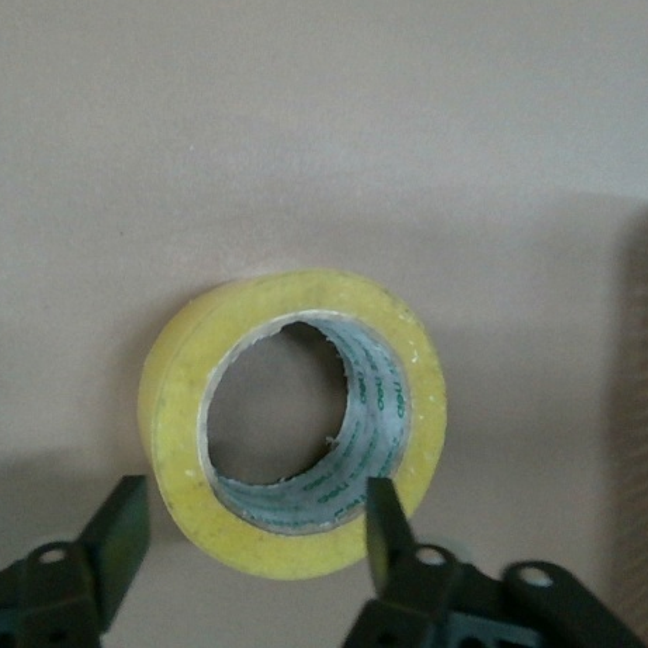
Do you know how wide the tape is? (Unit: mm) Spell it out. one hundred nine millimetres
What depth would a depth sensor at the camera report for the tape? (Unit: mm) Spell it out. one hundred eighty-seven millimetres
